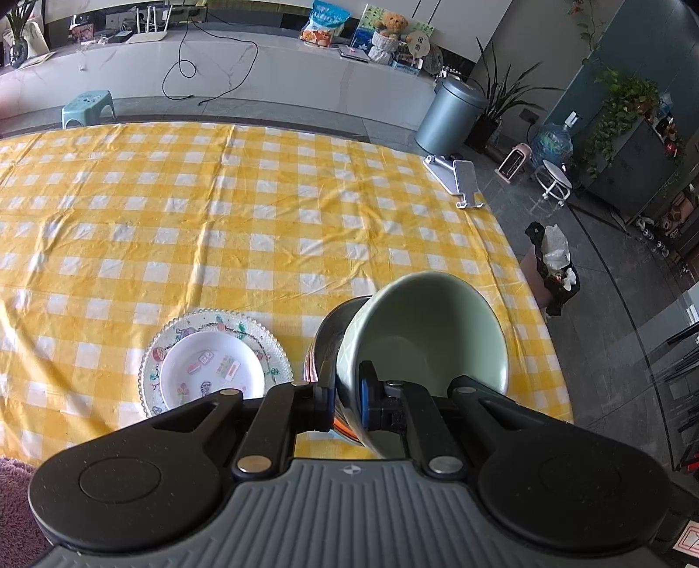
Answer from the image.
lens-to-small white patterned plate located at (212, 372) distance: 26.8 cm
yellow checked cloth pixel: (219, 219)
